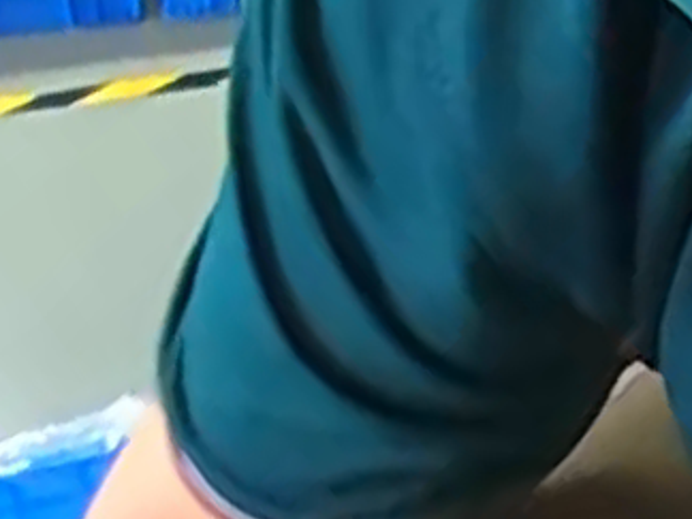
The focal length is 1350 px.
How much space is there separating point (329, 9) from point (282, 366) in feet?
0.300

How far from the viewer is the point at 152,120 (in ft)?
5.522

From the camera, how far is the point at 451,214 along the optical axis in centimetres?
25.0

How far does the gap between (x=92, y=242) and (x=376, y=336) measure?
57.67 inches

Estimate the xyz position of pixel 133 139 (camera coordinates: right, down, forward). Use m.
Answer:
(-0.263, -0.148, 1.664)

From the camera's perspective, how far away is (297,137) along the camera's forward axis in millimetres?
271

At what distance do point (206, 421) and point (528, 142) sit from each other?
0.458ft

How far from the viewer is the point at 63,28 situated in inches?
64.27

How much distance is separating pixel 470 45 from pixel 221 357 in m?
0.131

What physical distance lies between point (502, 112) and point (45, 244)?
1534 millimetres

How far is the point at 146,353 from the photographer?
6.184 ft

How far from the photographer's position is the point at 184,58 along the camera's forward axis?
1.639 meters

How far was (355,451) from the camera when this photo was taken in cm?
31.8

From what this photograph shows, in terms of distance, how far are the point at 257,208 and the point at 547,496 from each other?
5.45 inches

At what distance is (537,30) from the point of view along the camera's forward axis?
0.225 m

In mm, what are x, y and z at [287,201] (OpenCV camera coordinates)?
(-13, -12, 292)

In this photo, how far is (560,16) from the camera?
0.221 metres

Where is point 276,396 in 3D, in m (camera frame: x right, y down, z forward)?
(-0.017, 0.033, 0.322)
